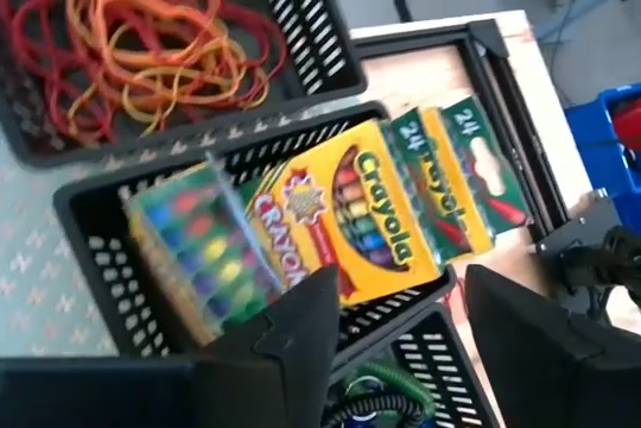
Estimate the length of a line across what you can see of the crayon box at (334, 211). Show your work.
Physical size ~ 7.1 cm
Opposite edges: (306, 152), (376, 296)
Size in the image = sqrt((376 - 306)**2 + (296 - 152)**2) = 160 px
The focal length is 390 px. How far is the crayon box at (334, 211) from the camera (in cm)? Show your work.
Depth = focal length * physical size / size in the image = 390 * 7.1 / 160 = 17.3 cm
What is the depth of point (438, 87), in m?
0.516
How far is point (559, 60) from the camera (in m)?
2.104
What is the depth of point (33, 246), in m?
0.169
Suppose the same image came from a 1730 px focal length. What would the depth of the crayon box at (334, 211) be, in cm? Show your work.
Depth = focal length * physical size / size in the image = 1730 * 7.1 / 160 = 76.8 cm
